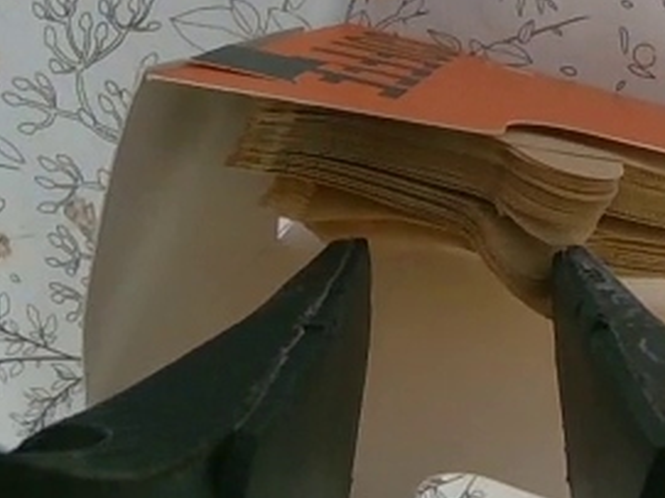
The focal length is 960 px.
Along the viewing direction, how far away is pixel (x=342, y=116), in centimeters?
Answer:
14.2 cm.
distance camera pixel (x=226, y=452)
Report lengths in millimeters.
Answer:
73 mm.
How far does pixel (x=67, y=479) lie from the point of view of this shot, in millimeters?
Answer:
45 mm.
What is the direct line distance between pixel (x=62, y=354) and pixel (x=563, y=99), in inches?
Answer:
6.7 in.
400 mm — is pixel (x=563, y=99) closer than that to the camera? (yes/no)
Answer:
Yes.
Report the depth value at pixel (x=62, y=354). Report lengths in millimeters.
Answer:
295 mm.
